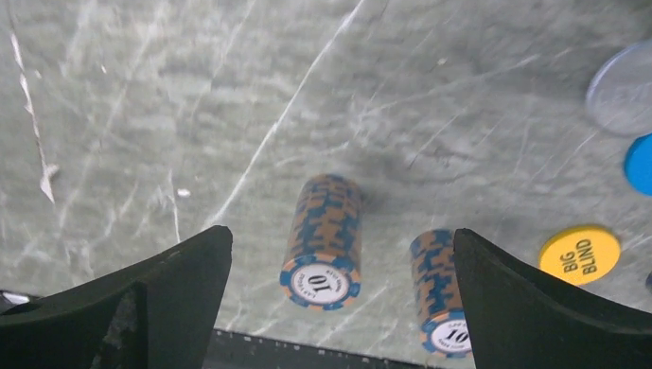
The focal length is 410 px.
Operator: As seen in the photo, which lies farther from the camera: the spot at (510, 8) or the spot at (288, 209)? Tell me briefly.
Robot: It would be the spot at (288, 209).
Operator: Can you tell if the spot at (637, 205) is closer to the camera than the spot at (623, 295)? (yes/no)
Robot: Yes
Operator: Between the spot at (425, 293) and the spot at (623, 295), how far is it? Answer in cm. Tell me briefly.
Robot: Best guess: 16.8 cm.
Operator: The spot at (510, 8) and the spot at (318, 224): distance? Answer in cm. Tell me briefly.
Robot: 13.7 cm or so.
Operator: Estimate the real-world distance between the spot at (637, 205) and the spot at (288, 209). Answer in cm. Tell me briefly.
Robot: The distance is about 21.6 cm.
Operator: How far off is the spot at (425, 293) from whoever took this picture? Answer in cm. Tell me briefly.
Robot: 22.8 cm from the camera.
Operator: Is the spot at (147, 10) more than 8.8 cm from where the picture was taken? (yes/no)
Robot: Yes
